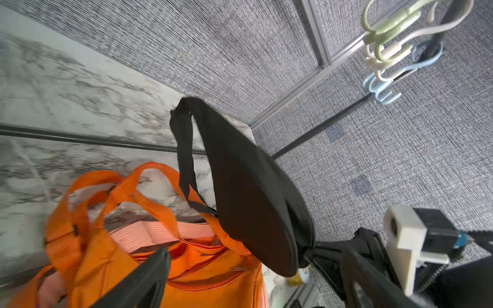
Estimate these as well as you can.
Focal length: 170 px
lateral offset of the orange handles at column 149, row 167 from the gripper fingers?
From here, 0.215 metres left.
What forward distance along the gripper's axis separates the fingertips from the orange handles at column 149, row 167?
Looks like 0.252 metres.
